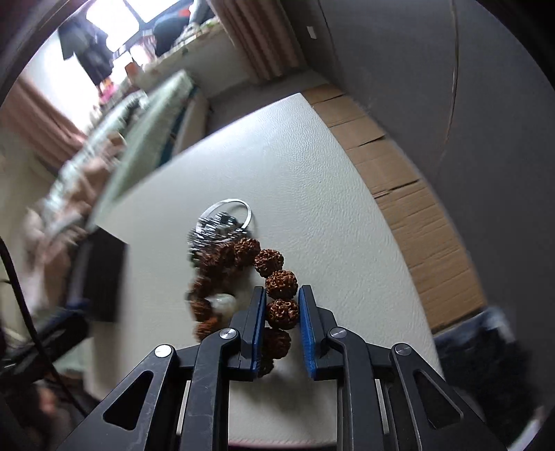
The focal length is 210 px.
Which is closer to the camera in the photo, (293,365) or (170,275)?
(293,365)

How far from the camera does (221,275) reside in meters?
0.15

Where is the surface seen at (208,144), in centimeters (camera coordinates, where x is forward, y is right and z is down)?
(27.3, -10.3, -13.5)

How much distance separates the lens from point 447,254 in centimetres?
46.1

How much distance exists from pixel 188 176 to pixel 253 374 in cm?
25.5

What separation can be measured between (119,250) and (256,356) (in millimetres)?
270

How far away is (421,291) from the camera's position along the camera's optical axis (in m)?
0.46

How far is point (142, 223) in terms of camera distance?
25.5 cm

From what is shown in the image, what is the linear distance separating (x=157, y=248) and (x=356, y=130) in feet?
2.83

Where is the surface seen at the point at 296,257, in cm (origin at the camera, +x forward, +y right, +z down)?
(14.7, 1.1, 1.3)

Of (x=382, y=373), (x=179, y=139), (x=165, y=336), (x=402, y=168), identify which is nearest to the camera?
(x=382, y=373)

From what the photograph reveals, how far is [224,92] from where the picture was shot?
4.529 ft

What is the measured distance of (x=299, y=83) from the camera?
3.801 ft

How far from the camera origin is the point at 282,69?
3.945 feet

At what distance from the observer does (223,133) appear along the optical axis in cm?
27.2

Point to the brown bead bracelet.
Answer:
(277, 298)

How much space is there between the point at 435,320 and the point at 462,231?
25.8 cm

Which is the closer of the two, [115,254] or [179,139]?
[115,254]
